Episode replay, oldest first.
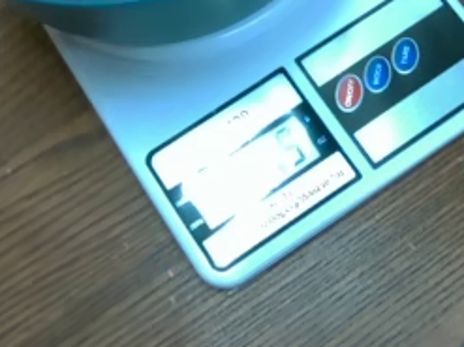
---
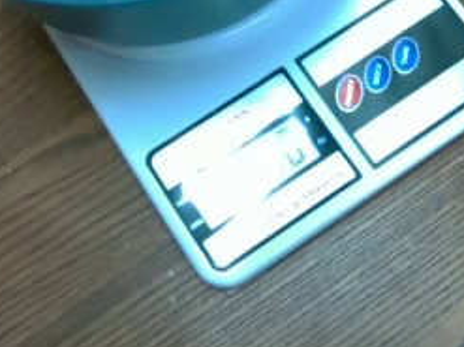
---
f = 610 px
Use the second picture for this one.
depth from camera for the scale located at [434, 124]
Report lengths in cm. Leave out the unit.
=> 24.2
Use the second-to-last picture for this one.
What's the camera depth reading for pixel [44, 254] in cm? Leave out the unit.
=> 26.4
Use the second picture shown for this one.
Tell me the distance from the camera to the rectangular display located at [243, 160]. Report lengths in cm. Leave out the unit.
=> 24.5
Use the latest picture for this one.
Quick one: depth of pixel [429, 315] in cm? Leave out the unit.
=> 23.5
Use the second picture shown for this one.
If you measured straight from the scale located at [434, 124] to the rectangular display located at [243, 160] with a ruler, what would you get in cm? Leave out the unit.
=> 7.9
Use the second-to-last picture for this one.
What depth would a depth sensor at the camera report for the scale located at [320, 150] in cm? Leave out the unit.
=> 24.3
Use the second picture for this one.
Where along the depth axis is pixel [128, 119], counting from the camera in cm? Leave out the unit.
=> 25.4
